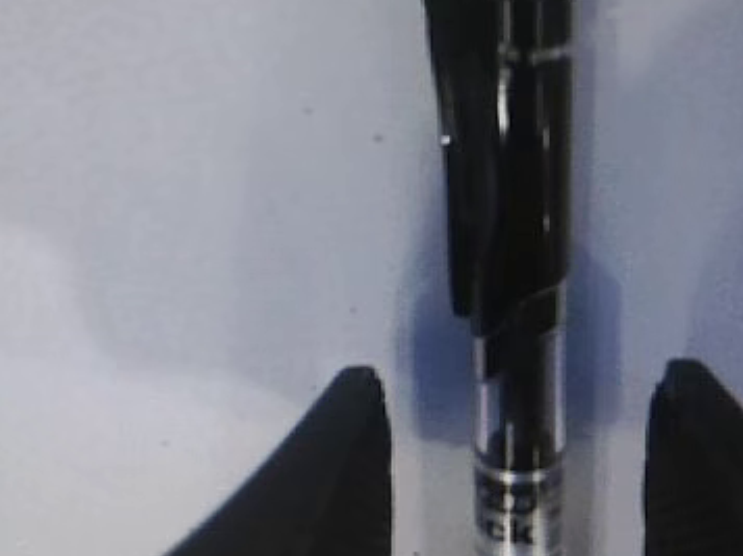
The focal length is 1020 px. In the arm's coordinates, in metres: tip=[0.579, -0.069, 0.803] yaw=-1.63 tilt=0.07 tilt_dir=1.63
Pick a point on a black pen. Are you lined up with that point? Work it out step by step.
Black pen: at (515, 219)
Going straight down, the gripper lands at: (510, 393)
Gap right in the image ~ 0.001 m
Gap up in the image ~ 0.022 m
Image right, in the arm's axes = (cos(yaw), sin(yaw)) = (cos(-1.63), sin(-1.63)) = (-0.059, -0.998)
Image up, in the arm's axes = (-sin(yaw), cos(yaw)) = (0.998, -0.059)
Move = gap right * image right + gap up * image up = 0.001 * (-0.059, -0.998) + 0.022 * (0.998, -0.059) = (0.022, -0.002) m
Goal = tip + move = (0.579, -0.069) + (0.022, -0.002) = (0.601, -0.071) m
Distance to move = sqrt(0.022**2 + (-0.002)**2) = 0.022 m
Lined up (within 0.02 m)? 0.022 >= 0.02, so no
